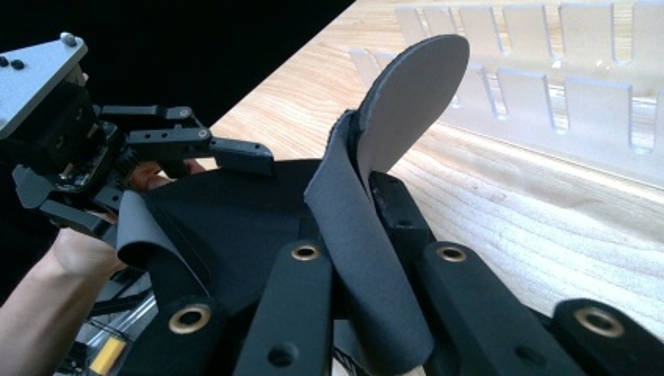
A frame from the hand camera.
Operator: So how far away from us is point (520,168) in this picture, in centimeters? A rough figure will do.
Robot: 23 cm.
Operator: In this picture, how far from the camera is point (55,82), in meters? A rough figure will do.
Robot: 0.17 m.
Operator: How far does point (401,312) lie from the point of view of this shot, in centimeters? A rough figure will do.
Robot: 7 cm.
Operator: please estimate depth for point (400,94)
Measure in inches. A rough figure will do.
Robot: 4 in.
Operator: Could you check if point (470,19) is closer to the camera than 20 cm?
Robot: No.
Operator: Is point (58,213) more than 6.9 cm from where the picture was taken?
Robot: Yes.
